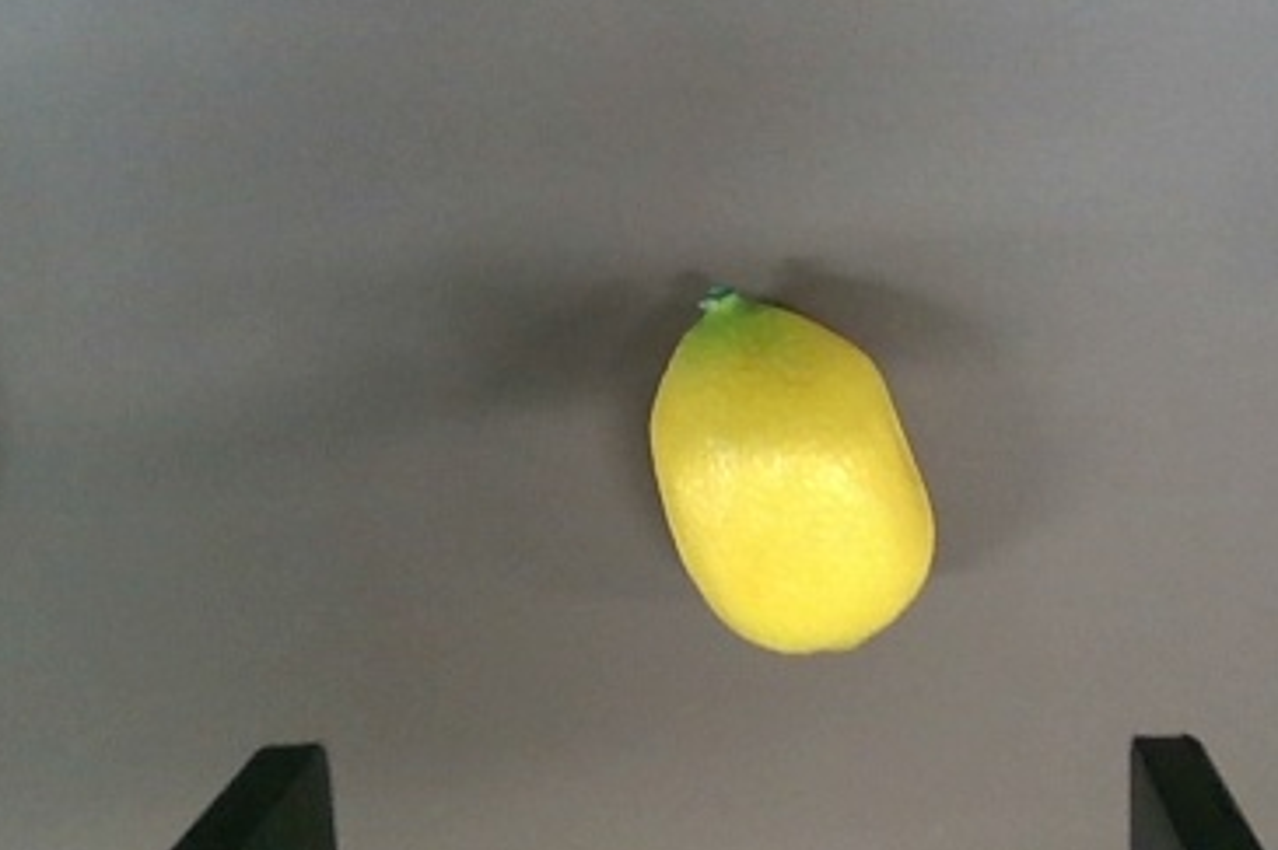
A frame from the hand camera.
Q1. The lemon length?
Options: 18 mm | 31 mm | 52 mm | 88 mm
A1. 88 mm

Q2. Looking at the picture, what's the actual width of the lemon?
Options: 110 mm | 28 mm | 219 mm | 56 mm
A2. 56 mm

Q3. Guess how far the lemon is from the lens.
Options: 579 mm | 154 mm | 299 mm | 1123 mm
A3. 299 mm

